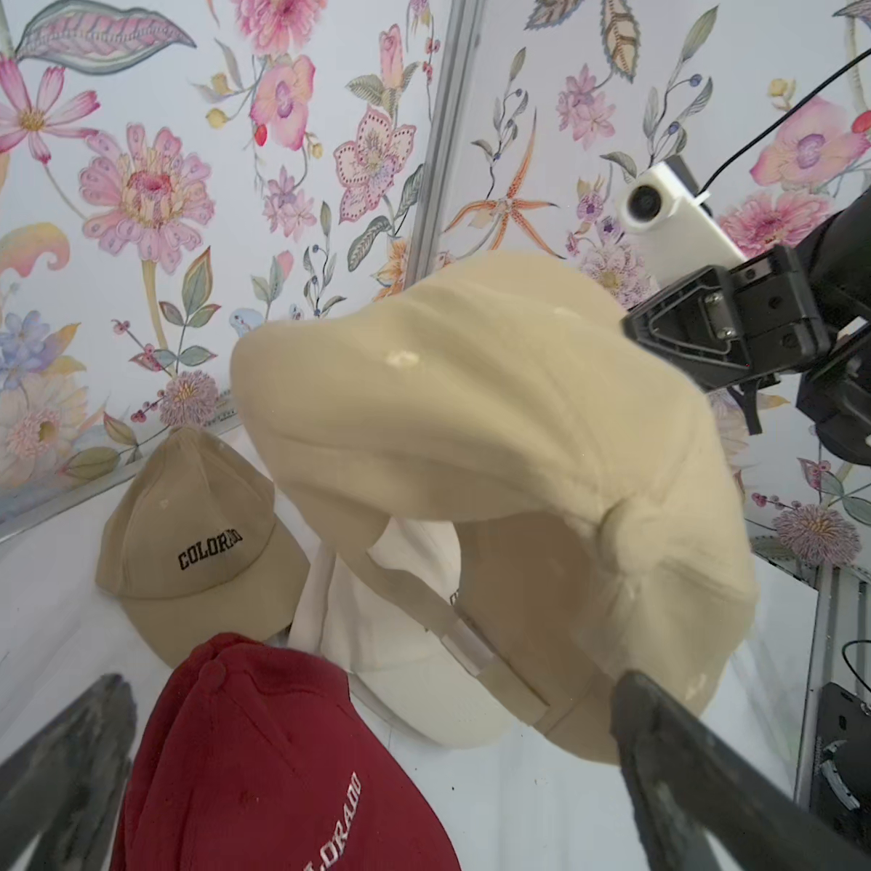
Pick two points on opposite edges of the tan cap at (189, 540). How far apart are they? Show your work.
Actual size ≈ 19.7 cm
Endpoints: (136, 477), (270, 634)
Apparent size = √((270 - 136)² + (634 - 477)²) = 206 px
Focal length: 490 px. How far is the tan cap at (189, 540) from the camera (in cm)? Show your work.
Depth = focal length · actual size / apparent size = 490 · 19.7 / 206 = 46.9 cm
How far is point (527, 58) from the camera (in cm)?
70.0
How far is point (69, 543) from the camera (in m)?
0.52
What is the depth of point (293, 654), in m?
0.36
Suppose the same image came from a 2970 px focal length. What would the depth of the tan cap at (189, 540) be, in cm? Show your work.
Depth = focal length · actual size / apparent size = 2970 · 19.7 / 206 = 284.0 cm
